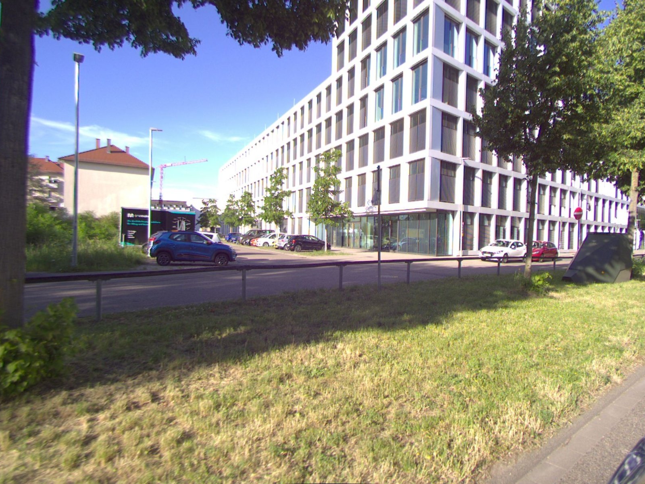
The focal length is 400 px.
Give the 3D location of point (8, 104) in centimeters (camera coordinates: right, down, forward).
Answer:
(-267, -112, 347)

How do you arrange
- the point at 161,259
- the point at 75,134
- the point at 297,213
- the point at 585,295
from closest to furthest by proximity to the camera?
the point at 585,295
the point at 75,134
the point at 161,259
the point at 297,213

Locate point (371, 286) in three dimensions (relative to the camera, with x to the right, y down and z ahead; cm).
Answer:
(122, 105, 988)

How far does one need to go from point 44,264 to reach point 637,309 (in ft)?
56.3

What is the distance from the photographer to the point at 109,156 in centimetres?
6903

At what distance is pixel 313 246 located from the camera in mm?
34456

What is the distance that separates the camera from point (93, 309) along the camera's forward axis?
652 cm

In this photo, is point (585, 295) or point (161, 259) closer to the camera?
point (585, 295)

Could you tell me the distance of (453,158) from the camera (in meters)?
28.9

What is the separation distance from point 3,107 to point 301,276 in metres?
10.3

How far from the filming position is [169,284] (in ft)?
36.2

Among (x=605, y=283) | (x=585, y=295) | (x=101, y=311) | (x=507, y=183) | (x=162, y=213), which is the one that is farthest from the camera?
(x=507, y=183)

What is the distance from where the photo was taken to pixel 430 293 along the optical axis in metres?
8.82

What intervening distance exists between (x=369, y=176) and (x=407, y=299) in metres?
27.7

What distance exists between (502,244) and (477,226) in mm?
5145

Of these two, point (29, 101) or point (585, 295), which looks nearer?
point (29, 101)

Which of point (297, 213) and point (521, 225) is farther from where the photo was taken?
point (297, 213)

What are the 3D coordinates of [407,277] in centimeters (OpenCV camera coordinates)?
(280, 111, 1301)

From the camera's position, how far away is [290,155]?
54.0 meters

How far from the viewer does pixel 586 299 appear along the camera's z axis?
8502mm

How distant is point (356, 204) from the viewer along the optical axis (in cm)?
3696

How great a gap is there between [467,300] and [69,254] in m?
13.9

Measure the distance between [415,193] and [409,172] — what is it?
1.79 m
